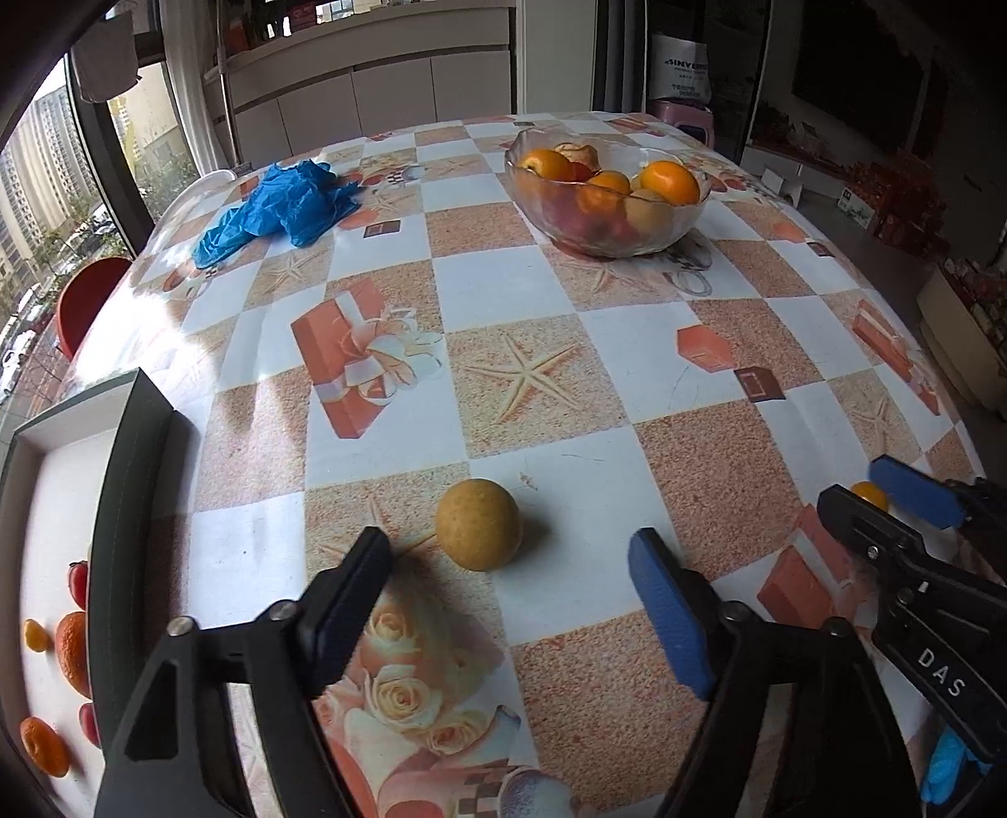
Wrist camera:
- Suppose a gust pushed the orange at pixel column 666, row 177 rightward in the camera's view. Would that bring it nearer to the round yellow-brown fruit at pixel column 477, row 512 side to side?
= no
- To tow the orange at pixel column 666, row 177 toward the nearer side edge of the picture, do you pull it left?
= no
